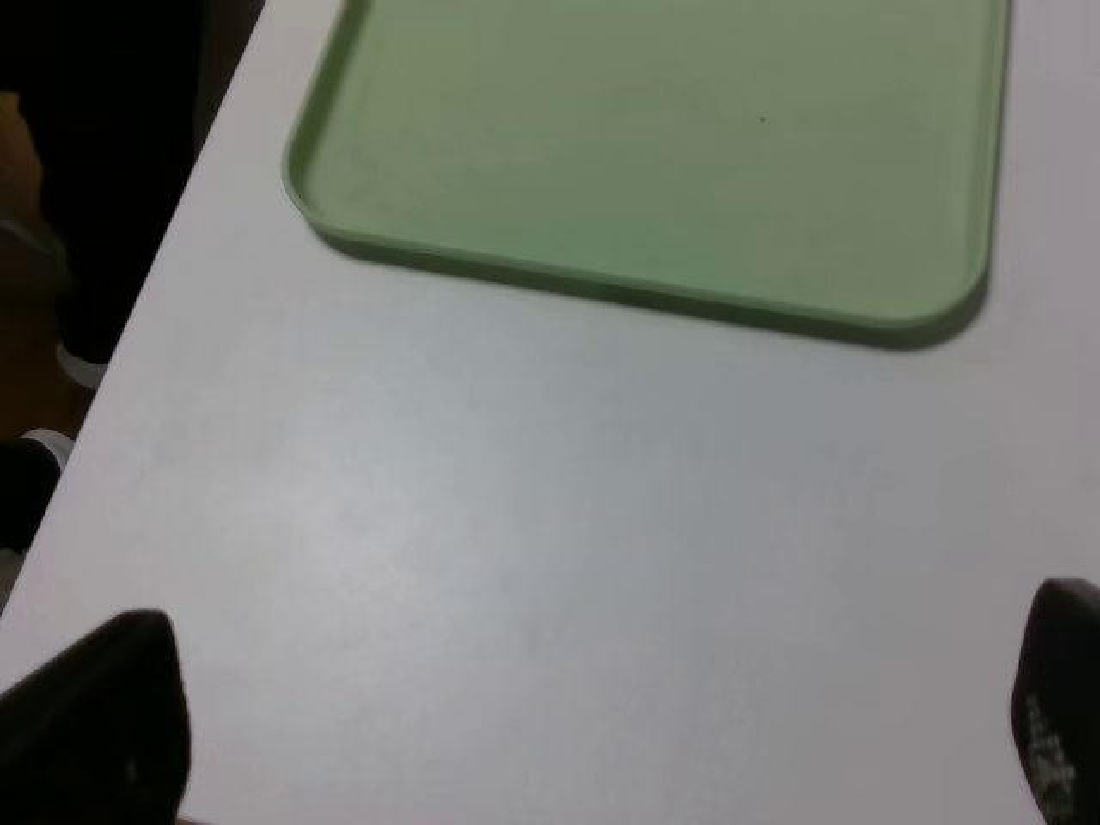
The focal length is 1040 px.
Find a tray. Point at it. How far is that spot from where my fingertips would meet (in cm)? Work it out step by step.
Where the fingertips would meet: at (588, 673), depth ≈ 12.4 cm
Tray: at (753, 162), depth ≈ 39.8 cm
Ahead = object depth - fingertip depth = 39.8 - 12.4 = 27.4 cm
Right of the fingertips ≈ 7.0 cm
Down from the fingertips ≈ -12.8 cm
Distance = √(ahead² + right² + down²) = √(27.4² + 7.0² + (-12.8)²) = 31.0 cm
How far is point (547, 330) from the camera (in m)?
0.377
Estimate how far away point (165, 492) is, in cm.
36.1
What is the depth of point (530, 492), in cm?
35.3
